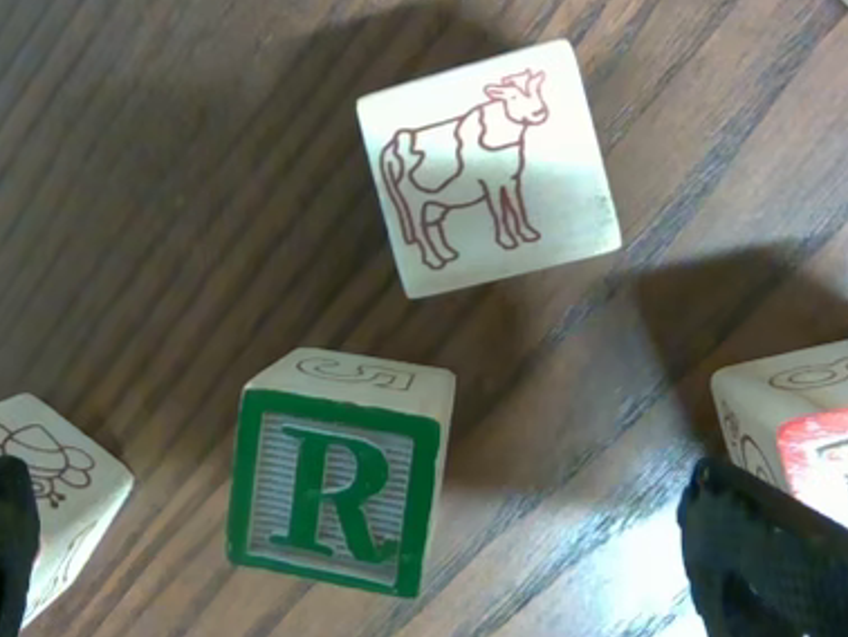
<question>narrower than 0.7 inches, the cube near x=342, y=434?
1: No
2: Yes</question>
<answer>1</answer>
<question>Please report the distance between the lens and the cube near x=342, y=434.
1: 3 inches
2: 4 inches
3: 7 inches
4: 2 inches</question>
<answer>2</answer>
